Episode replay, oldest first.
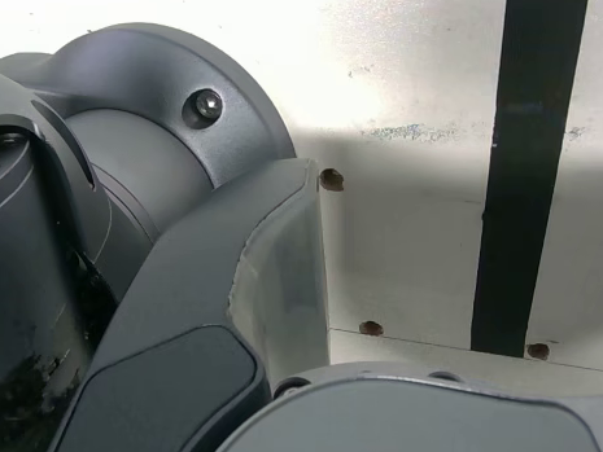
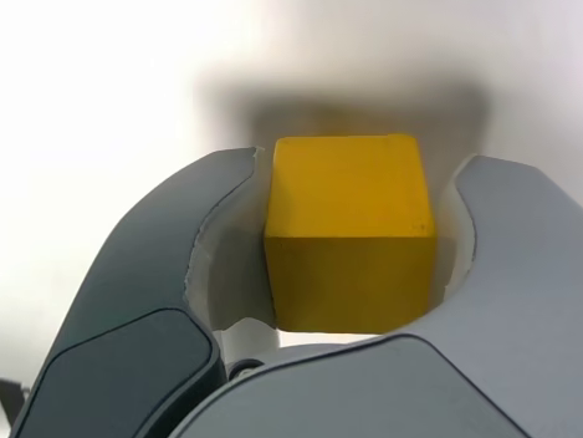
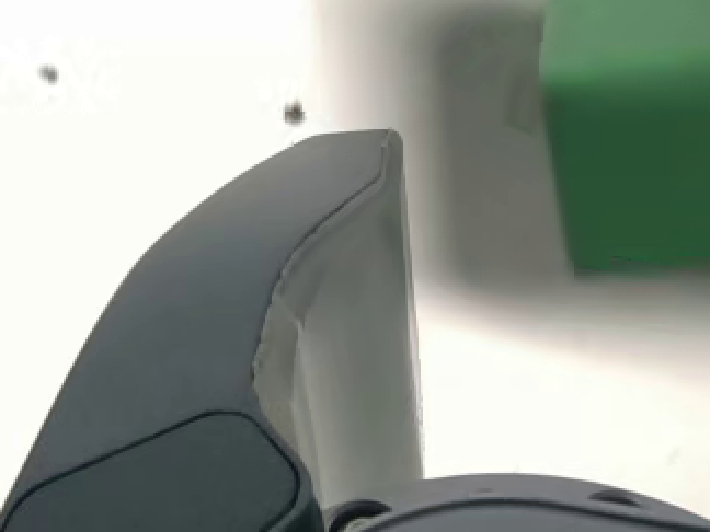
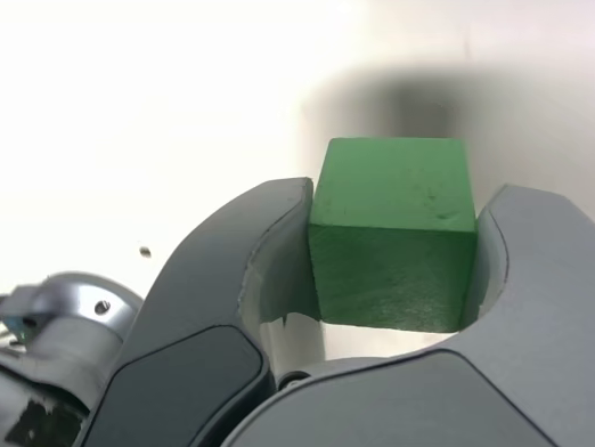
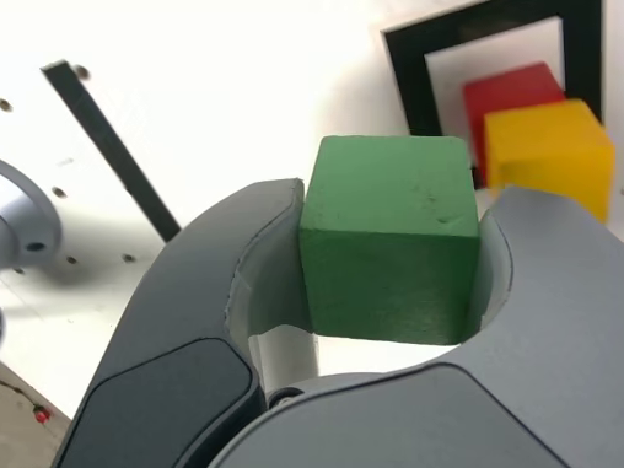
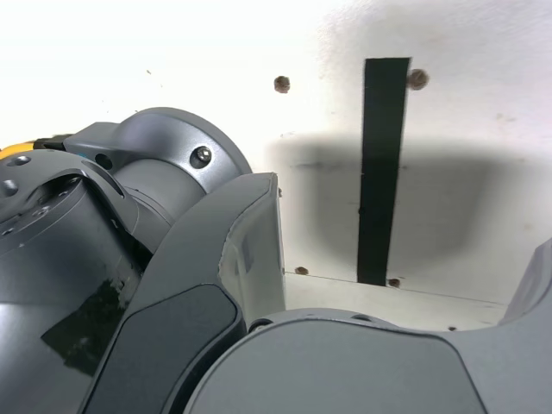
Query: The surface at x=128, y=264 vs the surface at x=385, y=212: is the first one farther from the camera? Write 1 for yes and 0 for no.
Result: 0
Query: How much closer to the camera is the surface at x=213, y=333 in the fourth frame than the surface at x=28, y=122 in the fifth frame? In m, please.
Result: 0.223 meters.
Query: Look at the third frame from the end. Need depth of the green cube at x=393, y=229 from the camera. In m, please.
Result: About 0.099 meters.
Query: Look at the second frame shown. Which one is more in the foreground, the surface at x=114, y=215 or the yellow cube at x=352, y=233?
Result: The yellow cube at x=352, y=233.
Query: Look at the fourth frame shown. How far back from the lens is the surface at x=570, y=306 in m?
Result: About 0.065 meters.
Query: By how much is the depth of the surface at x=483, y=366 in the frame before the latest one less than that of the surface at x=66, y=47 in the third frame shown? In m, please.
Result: 0.128 meters.
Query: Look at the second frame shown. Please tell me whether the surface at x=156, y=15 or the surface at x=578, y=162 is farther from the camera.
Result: The surface at x=578, y=162.
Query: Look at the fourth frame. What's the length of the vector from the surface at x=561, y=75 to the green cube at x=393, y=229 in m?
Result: About 0.164 meters.
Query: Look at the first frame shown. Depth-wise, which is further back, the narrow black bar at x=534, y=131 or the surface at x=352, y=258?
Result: The surface at x=352, y=258.
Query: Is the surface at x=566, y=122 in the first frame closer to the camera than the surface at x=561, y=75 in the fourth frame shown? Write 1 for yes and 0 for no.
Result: 1
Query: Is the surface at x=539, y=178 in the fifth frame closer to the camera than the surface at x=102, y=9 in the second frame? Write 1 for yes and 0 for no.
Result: 0
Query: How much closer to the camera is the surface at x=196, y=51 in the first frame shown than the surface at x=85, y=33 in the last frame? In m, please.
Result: 0.027 meters.
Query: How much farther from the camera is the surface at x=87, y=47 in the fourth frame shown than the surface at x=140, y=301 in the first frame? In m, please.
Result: 0.150 meters.
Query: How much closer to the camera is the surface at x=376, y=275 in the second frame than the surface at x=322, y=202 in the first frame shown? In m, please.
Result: 0.070 meters.
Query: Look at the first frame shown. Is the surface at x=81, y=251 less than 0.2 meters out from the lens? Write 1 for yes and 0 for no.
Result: 1
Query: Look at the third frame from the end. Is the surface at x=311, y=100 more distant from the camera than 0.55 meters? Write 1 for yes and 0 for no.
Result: 0
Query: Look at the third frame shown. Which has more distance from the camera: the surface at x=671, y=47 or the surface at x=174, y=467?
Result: The surface at x=671, y=47.
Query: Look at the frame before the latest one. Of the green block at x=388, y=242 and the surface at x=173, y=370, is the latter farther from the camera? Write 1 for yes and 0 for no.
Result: 0
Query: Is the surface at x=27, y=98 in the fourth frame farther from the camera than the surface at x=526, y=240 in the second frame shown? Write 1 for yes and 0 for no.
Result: 1
